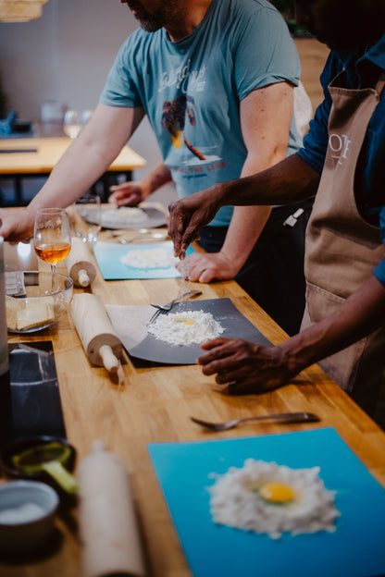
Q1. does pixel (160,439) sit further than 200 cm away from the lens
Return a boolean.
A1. false

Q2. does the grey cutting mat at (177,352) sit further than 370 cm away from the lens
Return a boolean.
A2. false

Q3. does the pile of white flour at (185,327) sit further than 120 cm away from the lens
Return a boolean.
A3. true

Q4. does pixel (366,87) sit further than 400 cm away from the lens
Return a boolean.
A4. false

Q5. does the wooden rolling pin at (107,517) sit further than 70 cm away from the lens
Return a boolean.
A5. true

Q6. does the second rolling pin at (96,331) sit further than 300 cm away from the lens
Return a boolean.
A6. false

